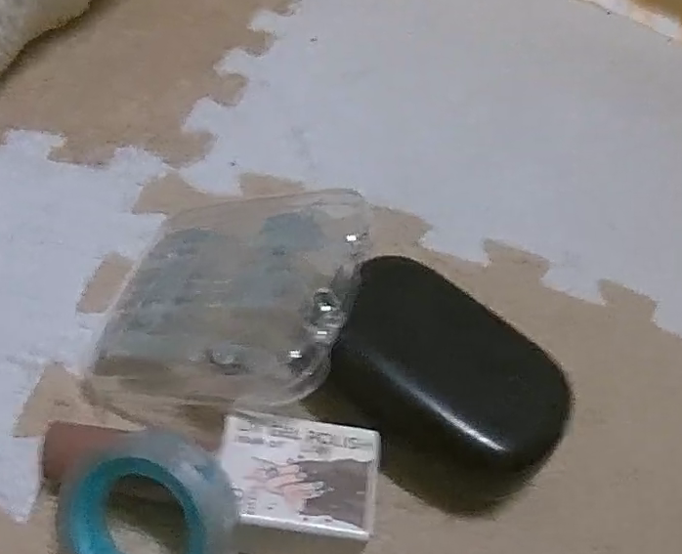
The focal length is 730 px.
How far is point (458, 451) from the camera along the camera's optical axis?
18.8cm

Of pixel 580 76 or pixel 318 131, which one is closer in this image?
pixel 318 131

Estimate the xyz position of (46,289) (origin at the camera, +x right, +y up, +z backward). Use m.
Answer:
(-0.097, 0.000, -0.229)

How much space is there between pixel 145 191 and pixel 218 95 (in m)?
0.071

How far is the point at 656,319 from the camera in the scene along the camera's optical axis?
275mm

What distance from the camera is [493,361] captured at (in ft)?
0.664

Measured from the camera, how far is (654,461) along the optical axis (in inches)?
8.96

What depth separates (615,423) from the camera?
0.770ft

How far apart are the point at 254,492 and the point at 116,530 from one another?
1.62 inches

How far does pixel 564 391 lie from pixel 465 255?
0.085 metres

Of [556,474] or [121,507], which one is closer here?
[121,507]

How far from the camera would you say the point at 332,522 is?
0.170 meters

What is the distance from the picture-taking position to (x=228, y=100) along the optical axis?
0.315 meters

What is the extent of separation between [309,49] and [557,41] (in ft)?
0.541

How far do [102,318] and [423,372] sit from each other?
10.3 cm

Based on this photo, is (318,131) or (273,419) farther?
(318,131)

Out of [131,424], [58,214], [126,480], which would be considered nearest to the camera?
[126,480]

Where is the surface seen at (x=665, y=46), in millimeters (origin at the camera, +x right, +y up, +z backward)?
(226, 180, -472)

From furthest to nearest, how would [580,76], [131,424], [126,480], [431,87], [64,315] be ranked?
1. [580,76]
2. [431,87]
3. [64,315]
4. [131,424]
5. [126,480]

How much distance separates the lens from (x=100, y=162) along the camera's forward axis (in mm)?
275

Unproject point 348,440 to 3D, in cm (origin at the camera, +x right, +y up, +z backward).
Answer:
(0.2, -4.2, -18.6)

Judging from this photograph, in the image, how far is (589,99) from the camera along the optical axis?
383 millimetres

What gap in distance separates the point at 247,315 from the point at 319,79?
180 mm
